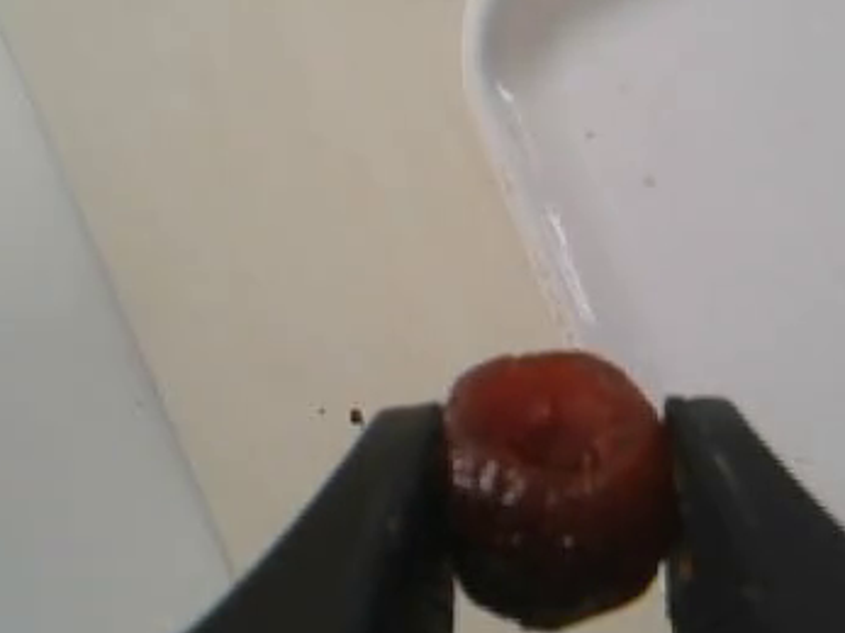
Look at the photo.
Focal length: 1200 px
- What's the camera's distance to the wrinkled red-brown date at (558, 446)?
- ~10.5 centimetres.
- Looking at the wrinkled red-brown date at (558, 446), how wide is it?
- ~2.0 centimetres.
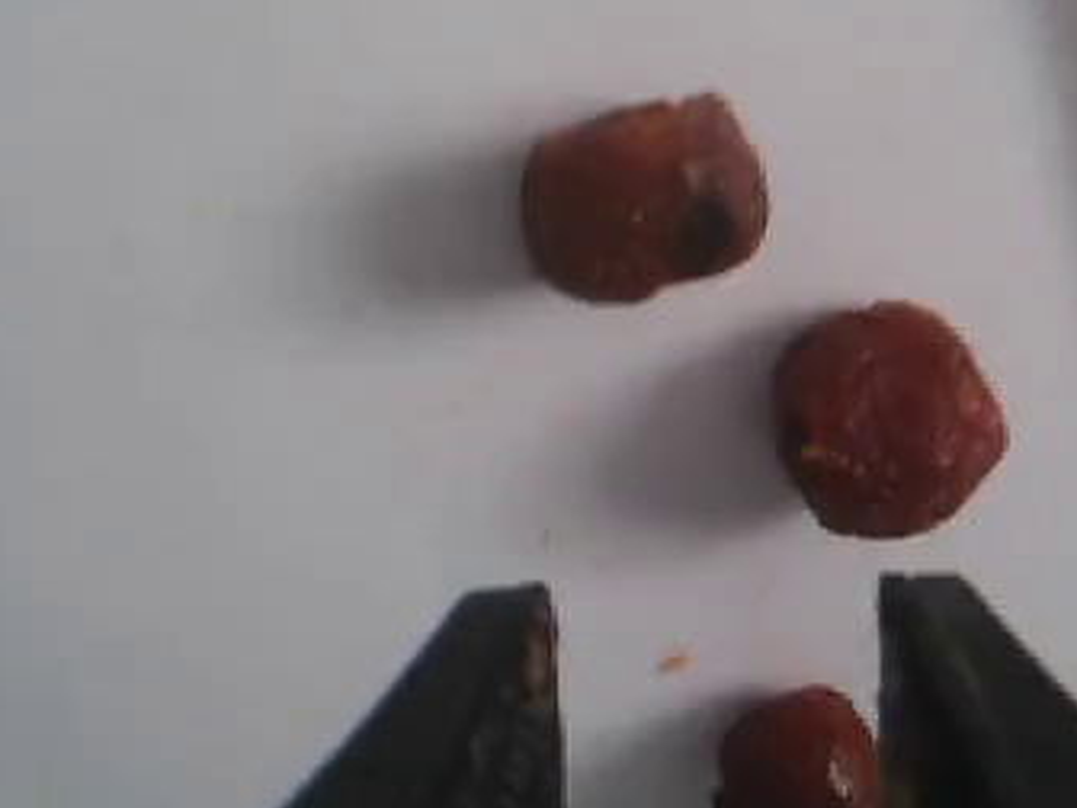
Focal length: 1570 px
- What's the camera's distance to the wrinkled red-brown date at (886, 405)?
- ~18.0 centimetres.
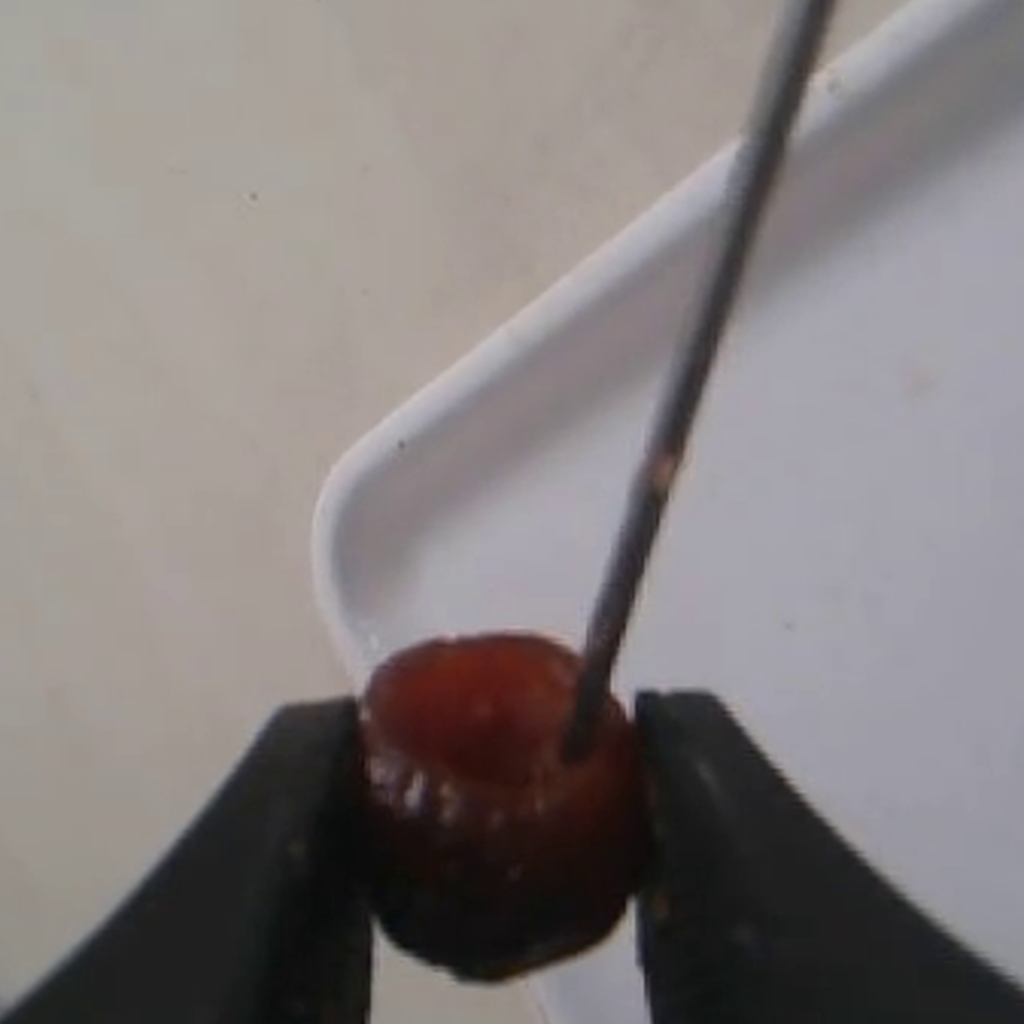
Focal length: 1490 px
- What's the camera's distance to the wrinkled red-brown date at (512, 849)?
- ~10.4 centimetres.
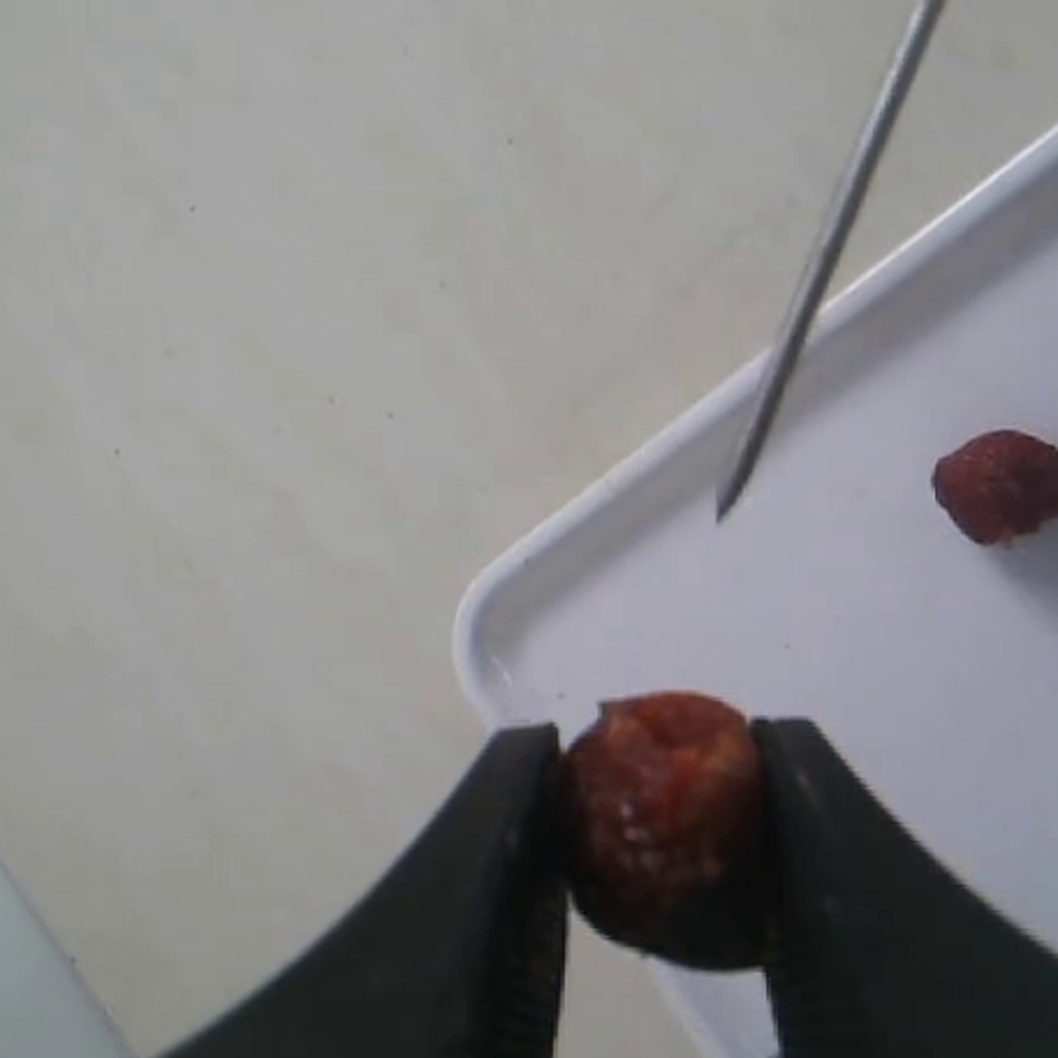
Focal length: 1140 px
- What's the camera's distance to the wrinkled red-brown date at (665, 776)?
- ~10.2 centimetres.
